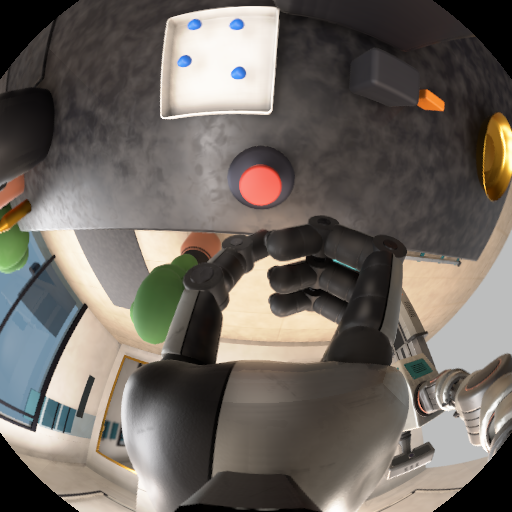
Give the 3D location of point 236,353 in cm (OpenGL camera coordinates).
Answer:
(-25.6, -127.9, -222.3)

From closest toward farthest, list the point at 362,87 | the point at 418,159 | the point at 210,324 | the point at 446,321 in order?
1. the point at 210,324
2. the point at 362,87
3. the point at 418,159
4. the point at 446,321

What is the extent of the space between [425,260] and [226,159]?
83.85 inches

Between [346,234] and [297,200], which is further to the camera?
[297,200]

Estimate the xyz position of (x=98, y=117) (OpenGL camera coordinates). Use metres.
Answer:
(-0.336, 0.295, -0.217)

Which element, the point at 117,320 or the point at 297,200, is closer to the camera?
the point at 297,200

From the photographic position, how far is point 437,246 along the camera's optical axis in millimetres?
373

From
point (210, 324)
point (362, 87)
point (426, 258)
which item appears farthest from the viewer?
point (426, 258)

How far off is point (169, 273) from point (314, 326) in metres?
1.921

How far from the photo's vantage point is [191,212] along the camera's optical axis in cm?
36.4

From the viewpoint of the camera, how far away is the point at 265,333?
226.0 centimetres

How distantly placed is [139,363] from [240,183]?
4277 mm

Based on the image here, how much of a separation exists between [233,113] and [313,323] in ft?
7.377

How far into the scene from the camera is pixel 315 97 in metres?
0.219

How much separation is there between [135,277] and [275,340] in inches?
76.19

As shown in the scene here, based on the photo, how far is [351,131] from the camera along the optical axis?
248 millimetres

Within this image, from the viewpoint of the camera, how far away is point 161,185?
1.071 feet

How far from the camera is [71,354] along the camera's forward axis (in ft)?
5.807

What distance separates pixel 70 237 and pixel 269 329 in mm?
2749

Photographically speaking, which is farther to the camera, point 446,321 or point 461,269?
point 446,321

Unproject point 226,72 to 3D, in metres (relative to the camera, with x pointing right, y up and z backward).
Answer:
(-0.048, 0.296, -0.196)

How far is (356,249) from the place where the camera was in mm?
73

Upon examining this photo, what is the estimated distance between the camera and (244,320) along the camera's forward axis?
2086 millimetres
